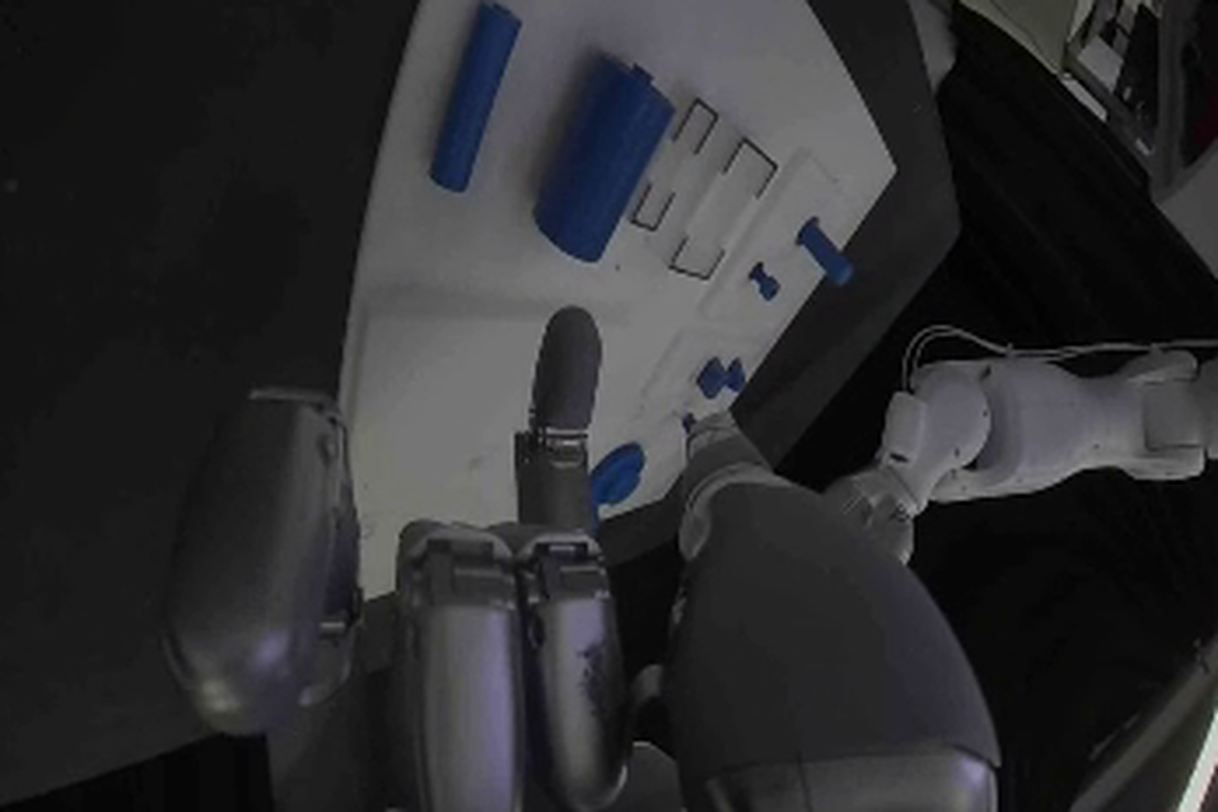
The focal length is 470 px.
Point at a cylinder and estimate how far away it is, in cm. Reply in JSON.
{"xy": [621, 148], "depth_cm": 15.3}
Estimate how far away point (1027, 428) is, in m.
0.36
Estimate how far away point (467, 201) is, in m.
0.16
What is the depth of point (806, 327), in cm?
45.9
